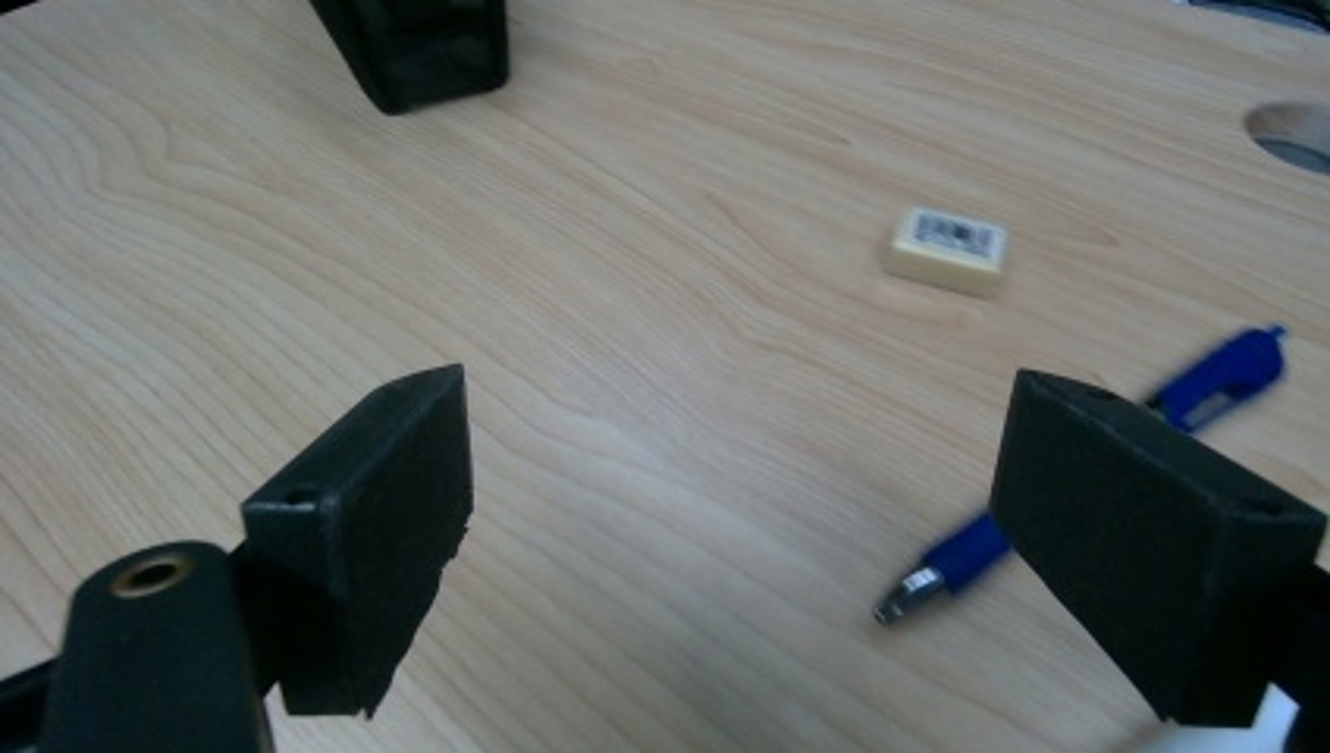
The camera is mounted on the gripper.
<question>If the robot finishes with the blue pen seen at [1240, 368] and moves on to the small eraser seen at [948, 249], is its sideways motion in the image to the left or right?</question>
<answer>left</answer>
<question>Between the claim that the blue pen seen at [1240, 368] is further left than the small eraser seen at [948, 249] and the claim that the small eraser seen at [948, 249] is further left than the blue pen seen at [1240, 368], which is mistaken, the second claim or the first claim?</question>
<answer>the first claim</answer>
